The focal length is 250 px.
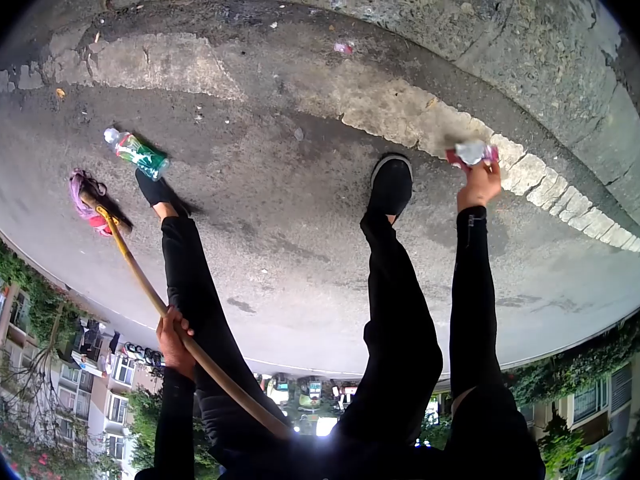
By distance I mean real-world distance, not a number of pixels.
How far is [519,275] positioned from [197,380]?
4.514 feet

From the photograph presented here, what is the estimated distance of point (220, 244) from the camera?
888 mm

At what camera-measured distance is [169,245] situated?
1.917 ft

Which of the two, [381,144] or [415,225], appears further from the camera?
[415,225]

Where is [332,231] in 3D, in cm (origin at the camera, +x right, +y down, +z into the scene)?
(3.9, -2.5, 76.7)

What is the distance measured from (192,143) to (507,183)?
33.39 inches

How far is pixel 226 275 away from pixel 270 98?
2.906ft

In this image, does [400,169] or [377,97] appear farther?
[400,169]

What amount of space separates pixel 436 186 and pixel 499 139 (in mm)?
216

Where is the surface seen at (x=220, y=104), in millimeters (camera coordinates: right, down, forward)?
(-219, -305, 453)

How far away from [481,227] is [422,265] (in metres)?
0.542

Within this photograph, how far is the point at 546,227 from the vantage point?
0.633 metres

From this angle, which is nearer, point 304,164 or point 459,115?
point 459,115

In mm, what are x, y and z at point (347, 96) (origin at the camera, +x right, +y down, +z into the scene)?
(53, -281, 421)

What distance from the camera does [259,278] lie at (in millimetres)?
1090

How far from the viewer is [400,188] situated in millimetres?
536

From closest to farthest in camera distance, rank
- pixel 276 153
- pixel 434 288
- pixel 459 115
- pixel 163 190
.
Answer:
pixel 459 115
pixel 276 153
pixel 163 190
pixel 434 288

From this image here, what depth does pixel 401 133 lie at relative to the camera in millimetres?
469

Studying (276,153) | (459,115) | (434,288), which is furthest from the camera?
(434,288)

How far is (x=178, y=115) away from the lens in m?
0.470

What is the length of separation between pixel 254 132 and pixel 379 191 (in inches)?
12.48

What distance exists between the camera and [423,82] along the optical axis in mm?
372

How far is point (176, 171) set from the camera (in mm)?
617
